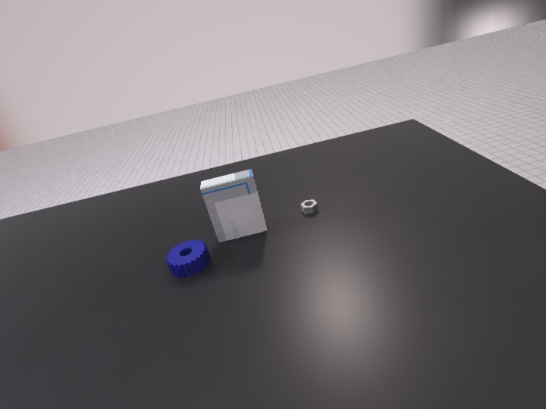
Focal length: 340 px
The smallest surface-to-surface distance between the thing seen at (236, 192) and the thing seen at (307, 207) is 3 cm.
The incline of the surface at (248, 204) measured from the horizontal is 90°.
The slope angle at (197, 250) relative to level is 0°.
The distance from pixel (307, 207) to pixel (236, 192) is 7 cm.
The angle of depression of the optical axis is 29°.
